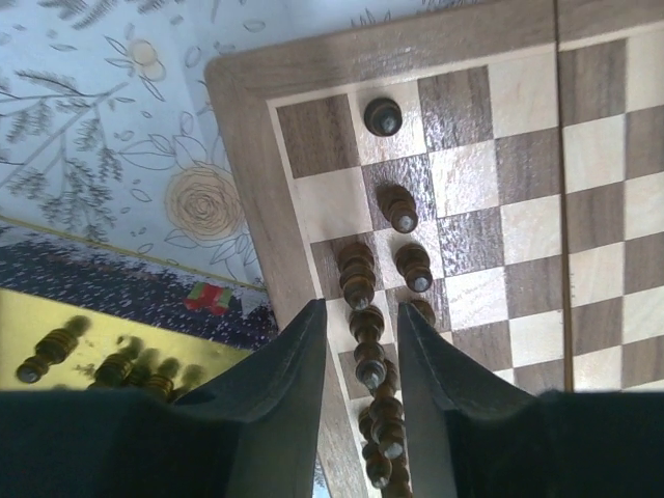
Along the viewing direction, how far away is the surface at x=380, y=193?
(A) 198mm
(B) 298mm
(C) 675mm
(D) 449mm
(A)
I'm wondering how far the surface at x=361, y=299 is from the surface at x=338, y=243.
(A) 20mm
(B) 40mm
(B)
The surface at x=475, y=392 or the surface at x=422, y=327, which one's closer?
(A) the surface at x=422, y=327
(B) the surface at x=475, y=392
(B)
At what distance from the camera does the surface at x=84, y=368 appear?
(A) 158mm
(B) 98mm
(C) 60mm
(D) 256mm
(D)
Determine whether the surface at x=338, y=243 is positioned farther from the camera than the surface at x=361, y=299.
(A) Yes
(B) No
(A)
